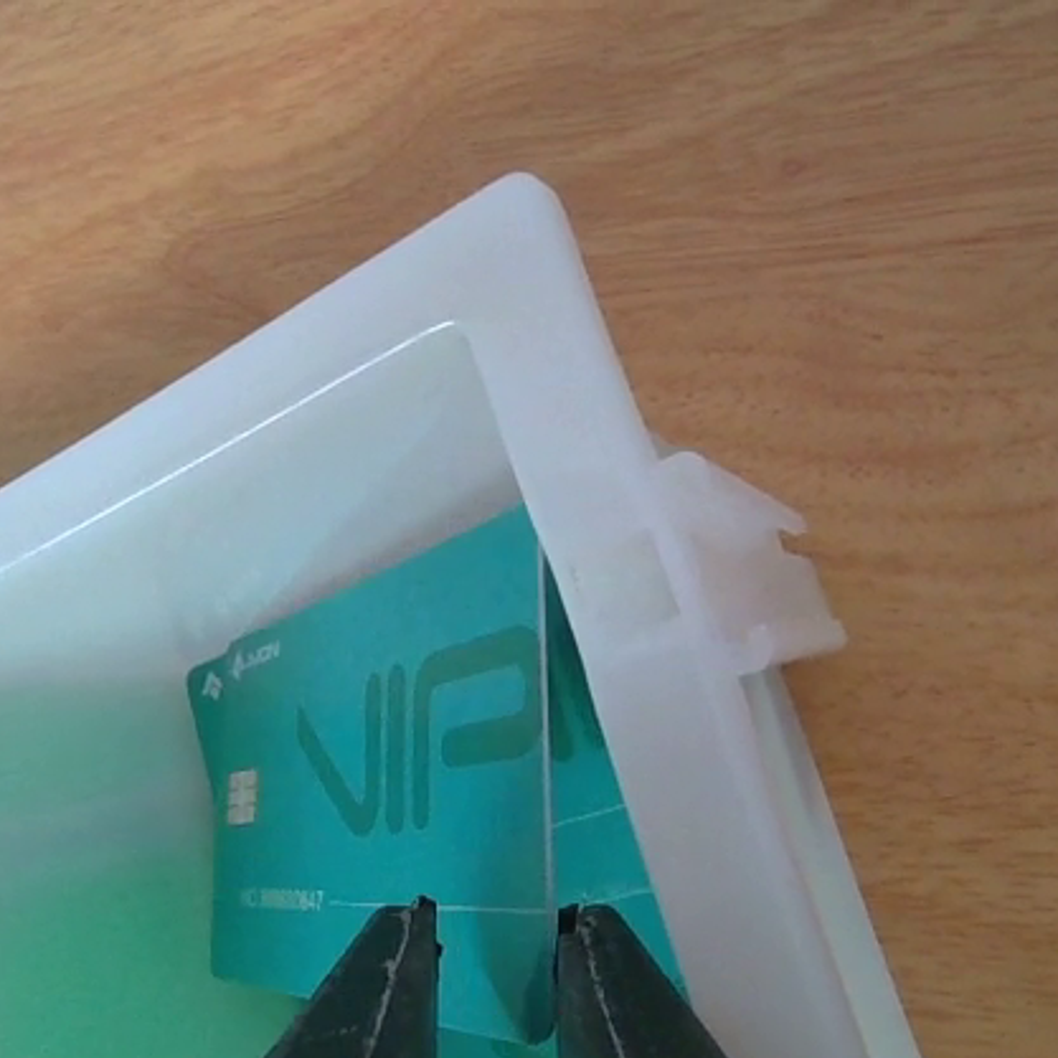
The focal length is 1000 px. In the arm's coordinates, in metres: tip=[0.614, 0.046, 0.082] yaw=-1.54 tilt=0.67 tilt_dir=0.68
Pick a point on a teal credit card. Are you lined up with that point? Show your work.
Teal credit card: pixel (371, 724)
Going straight down, the gripper lands at: (620, 880)
Gap right in the image ≈ -0.033 m
Gap up in the image ≈ 0.019 m
Image right, in the arm's axes = (cos(yaw), sin(yaw)) = (cos(-1.54), sin(-1.54)) = (0.031, -1.000)
Image up, in the arm's axes = (-sin(yaw), cos(yaw)) = (1.000, 0.031)
Move = gap right × image right + gap up × image up = -0.033 × (0.031, -1.000) + 0.019 × (1.000, 0.031) = (0.018, 0.034) m
Target = tip + move = (0.614, 0.046) + (0.018, 0.034) = (0.632, 0.080) m
Length of the move = √(0.018² + 0.034²) = 0.038 m
Lined up (within 0.02 m)? 0.038 ≥ 0.02, so no
